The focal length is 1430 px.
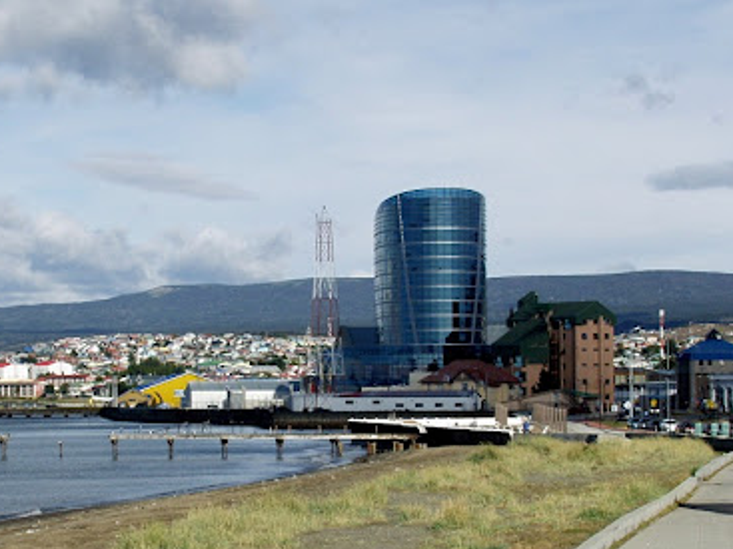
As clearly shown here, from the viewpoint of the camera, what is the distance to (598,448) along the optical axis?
73.4 metres

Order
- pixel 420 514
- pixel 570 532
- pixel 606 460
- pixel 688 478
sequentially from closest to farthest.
pixel 570 532, pixel 420 514, pixel 688 478, pixel 606 460

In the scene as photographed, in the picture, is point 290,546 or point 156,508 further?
point 156,508

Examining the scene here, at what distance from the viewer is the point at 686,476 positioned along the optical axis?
5335 centimetres

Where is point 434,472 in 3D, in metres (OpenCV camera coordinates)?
(2.72, 7.94, 57.53)

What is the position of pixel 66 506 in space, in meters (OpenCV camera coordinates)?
(-13.46, 10.42, 63.61)

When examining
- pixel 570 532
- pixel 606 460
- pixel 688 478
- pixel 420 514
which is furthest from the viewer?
pixel 606 460

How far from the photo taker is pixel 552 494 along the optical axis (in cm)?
4750

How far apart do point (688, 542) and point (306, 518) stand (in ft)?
44.7

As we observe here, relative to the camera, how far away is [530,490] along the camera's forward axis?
2015 inches

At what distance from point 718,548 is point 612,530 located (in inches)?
88.2

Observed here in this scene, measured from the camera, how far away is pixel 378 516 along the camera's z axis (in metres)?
40.8

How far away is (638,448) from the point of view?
72340mm

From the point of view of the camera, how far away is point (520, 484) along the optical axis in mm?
54146

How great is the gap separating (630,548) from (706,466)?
30.3 meters

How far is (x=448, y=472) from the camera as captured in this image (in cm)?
5746

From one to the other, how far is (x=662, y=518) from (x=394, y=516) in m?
9.49

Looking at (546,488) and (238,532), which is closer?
(238,532)

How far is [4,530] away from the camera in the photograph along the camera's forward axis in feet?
156

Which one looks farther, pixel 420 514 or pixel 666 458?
pixel 666 458

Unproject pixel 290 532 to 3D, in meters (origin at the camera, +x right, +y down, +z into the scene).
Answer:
(-1.91, 6.49, 35.90)

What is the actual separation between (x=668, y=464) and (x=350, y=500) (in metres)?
23.9

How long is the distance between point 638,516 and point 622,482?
19.4 metres
